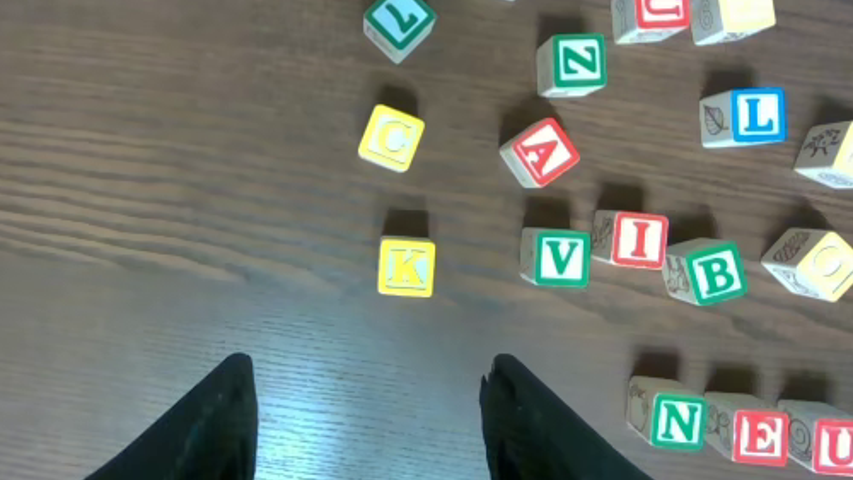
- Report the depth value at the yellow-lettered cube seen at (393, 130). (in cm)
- About 30.7 centimetres.
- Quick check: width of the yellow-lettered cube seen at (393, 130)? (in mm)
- About 28 millimetres.
